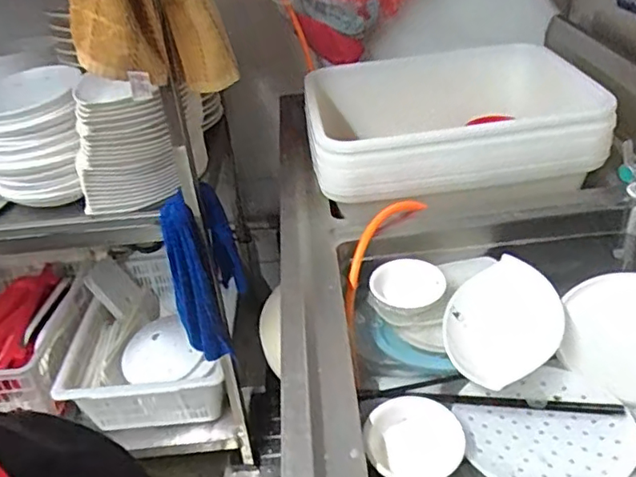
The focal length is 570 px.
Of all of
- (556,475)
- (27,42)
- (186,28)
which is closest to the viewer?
(556,475)

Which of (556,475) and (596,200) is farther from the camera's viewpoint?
(596,200)

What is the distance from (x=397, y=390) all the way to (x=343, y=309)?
149mm

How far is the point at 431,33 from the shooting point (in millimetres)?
1453

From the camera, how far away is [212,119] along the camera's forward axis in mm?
1278

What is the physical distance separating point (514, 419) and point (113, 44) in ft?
2.40

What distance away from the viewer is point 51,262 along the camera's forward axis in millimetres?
1704

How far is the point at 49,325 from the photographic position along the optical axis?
4.967 ft

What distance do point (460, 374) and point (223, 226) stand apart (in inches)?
25.23

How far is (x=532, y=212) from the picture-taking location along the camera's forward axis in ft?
3.11

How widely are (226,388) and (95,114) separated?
0.70 metres

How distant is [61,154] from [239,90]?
541 millimetres

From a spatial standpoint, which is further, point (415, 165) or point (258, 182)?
point (258, 182)

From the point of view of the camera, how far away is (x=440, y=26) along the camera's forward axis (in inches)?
57.04

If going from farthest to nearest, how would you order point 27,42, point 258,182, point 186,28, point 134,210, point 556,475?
point 258,182
point 27,42
point 134,210
point 186,28
point 556,475

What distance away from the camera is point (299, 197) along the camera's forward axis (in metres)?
1.07

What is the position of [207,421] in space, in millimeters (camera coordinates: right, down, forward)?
(-274, 454, 1429)

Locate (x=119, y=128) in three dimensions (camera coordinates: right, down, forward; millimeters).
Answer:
(-343, -191, 983)

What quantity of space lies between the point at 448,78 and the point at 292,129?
0.41 meters

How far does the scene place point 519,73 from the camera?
1.33 m

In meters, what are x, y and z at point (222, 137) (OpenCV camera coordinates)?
(-0.241, -0.255, 1.432)

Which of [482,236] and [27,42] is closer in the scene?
[482,236]

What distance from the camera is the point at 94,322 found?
1555mm
